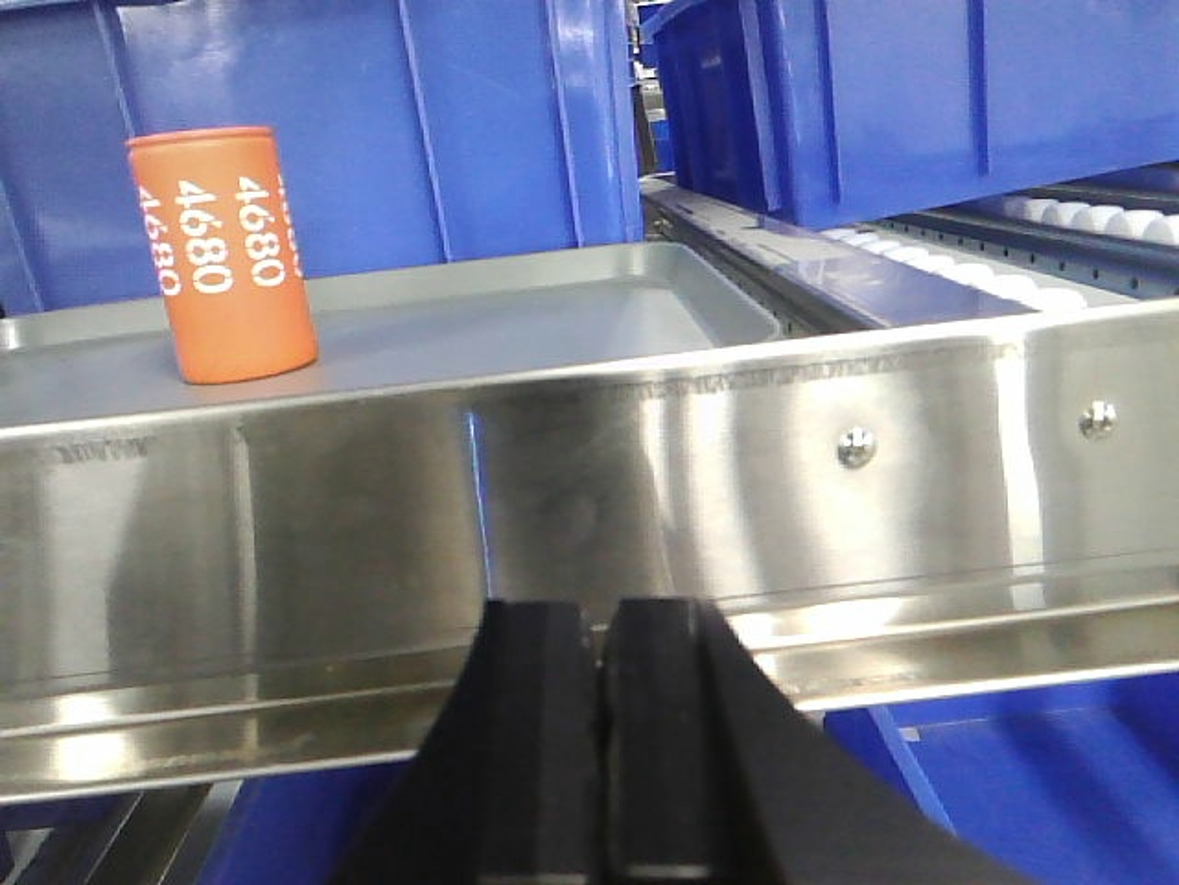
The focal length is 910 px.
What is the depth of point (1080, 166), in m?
0.62
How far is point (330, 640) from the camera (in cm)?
21.9
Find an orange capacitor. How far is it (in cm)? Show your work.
Position in the image: (223, 253)
Opposite edges: (198, 130), (250, 379)
Size in pixels = sqrt((250 - 198)**2 + (379 - 130)**2) = 254 px
Physical size ~ 8.1 cm
Depth = focal length * physical size / size in pixels = 910 * 8.1 / 254 = 29.0 cm
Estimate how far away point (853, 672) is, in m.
0.22
